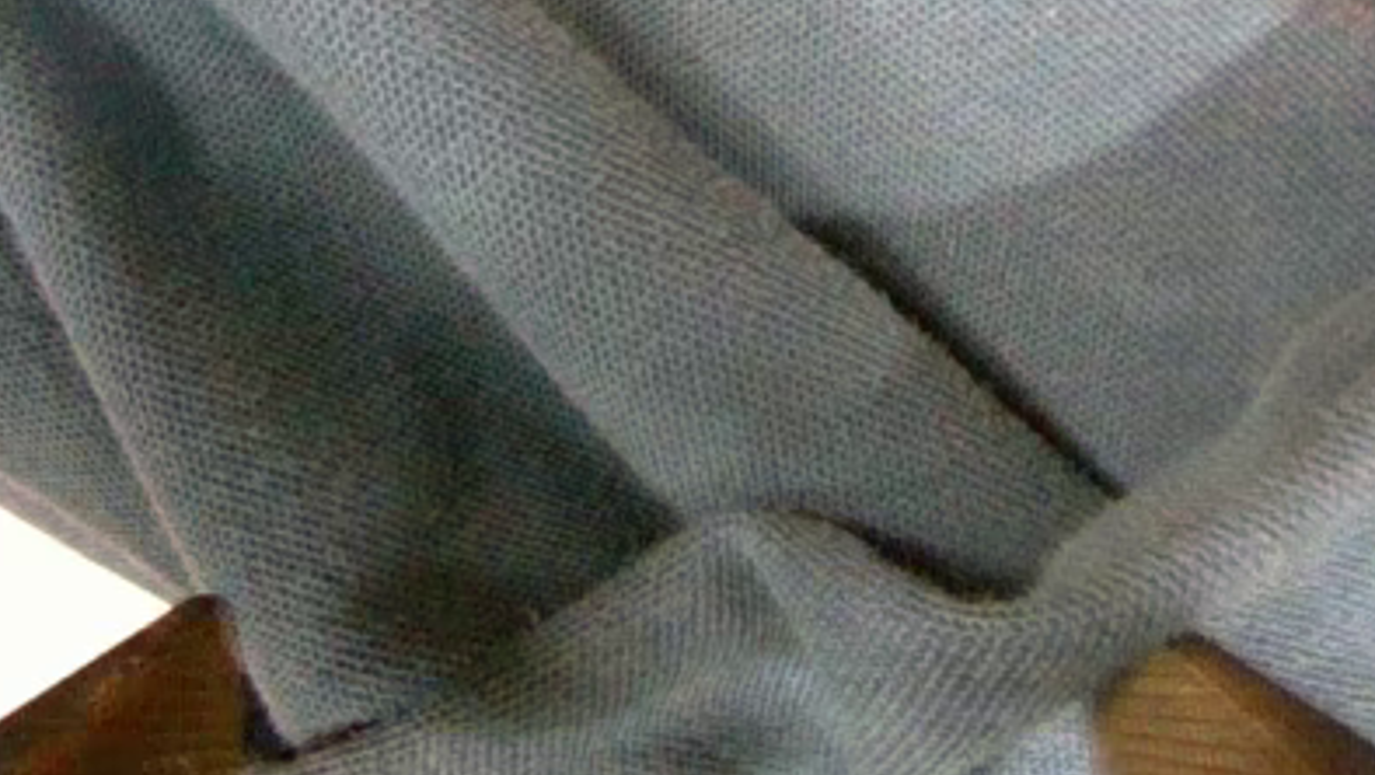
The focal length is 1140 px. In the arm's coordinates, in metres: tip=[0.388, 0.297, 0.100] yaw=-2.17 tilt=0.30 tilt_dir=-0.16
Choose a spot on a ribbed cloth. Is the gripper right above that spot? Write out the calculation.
Ribbed cloth: at (598, 92)
Spot straight below the gripper: (705, 590)
Offset right in the image ~ -0.011 m
Offset up in the image ~ 0.047 m
Image right, in the arm's axes = (cos(yaw), sin(yaw)) = (cos(-2.17), sin(-2.17)) = (-0.564, -0.826)
Image up, in the arm's axes = (-sin(yaw), cos(yaw)) = (0.826, -0.564)
Move = offset right * image right + offset up * image up = -0.011 * (-0.564, -0.826) + 0.047 * (0.826, -0.564) = (0.045, -0.017) m
New position = tip + move = (0.388, 0.297) + (0.045, -0.017) = (0.433, 0.280) m
Distance to move = sqrt(0.045**2 + (-0.017)**2) = 0.048 m
Lined up (within 0.02 m)? 0.048 >= 0.02, so no
